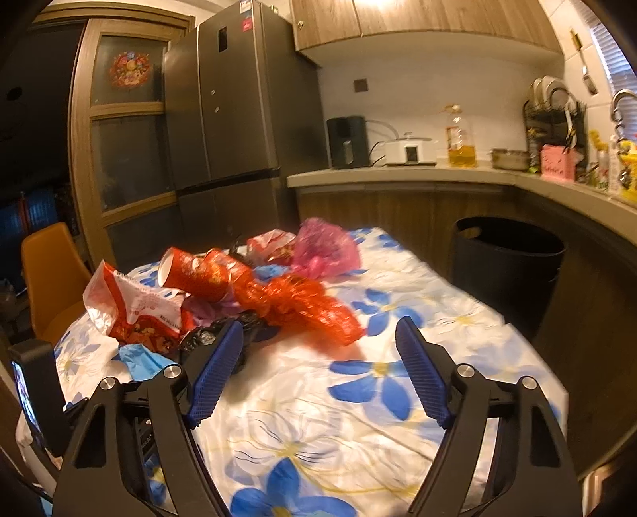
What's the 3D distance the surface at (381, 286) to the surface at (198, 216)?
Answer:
118.4 centimeters
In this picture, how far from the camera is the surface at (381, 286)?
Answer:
36.9 centimeters
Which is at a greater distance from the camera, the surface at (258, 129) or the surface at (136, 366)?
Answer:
the surface at (258, 129)
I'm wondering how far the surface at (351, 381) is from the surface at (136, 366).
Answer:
23.8 centimeters
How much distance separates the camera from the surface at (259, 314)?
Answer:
24.2 centimeters
